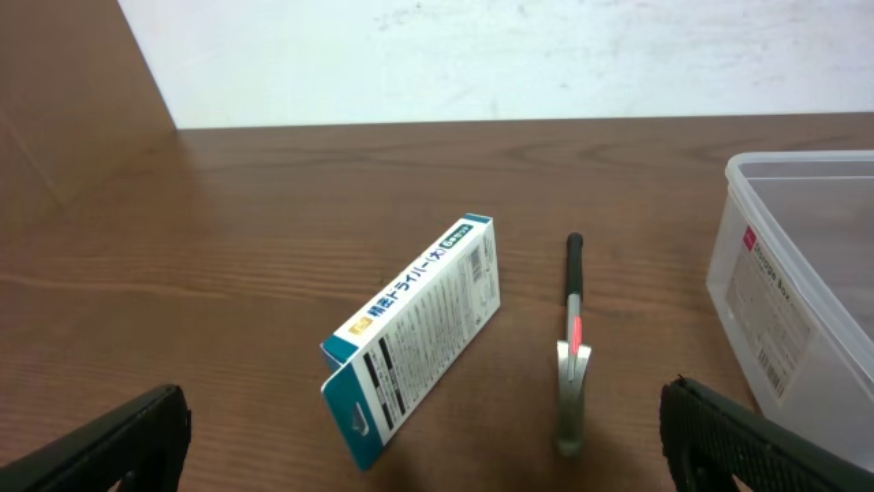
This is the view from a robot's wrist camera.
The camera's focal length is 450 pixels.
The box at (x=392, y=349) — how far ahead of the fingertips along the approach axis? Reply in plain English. Counting only the direction the gripper points, the box at (x=392, y=349) is ahead of the jaw tips by 11 centimeters.
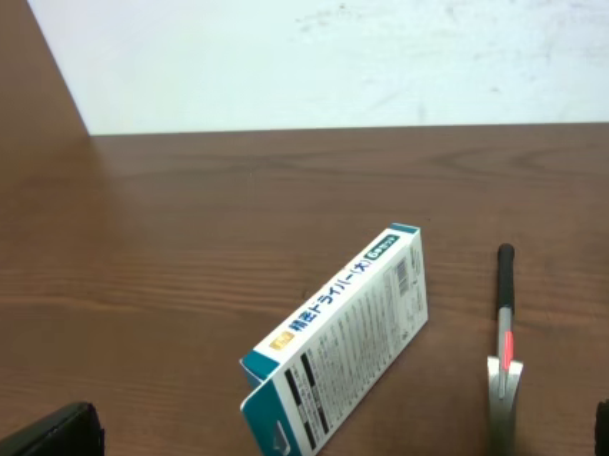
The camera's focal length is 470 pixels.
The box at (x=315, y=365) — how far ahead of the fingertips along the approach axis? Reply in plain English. Counting only the direction the gripper points, the box at (x=315, y=365) is ahead of the jaw tips by 11 centimeters.
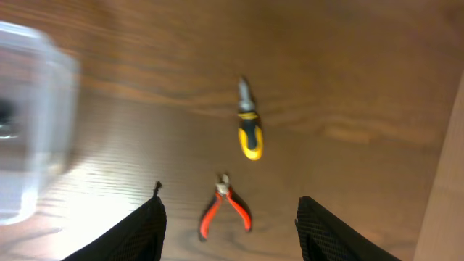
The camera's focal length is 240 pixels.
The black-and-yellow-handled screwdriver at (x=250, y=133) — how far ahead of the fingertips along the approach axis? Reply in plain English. Counting only the direction the gripper points, the black-and-yellow-handled screwdriver at (x=250, y=133) is ahead of the jaw tips by 24 centimeters.
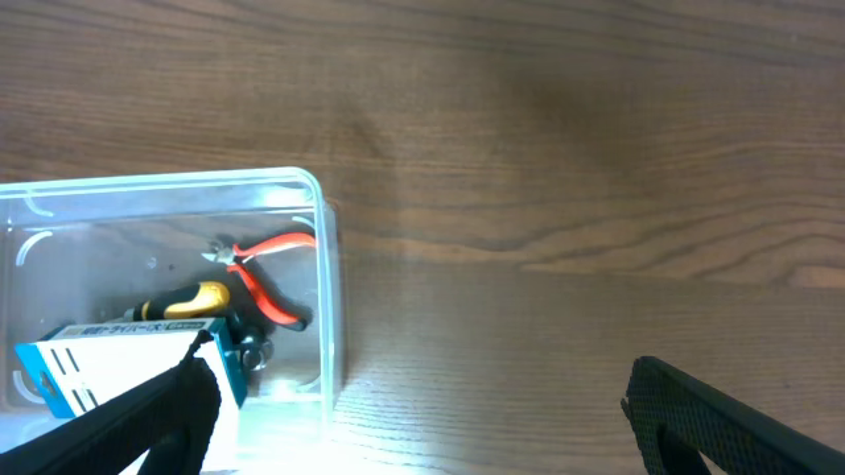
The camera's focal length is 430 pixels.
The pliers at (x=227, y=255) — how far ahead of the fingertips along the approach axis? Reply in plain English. Counting only the direction the gripper points, the pliers at (x=227, y=255) is ahead of the jaw tips by 25 centimeters.
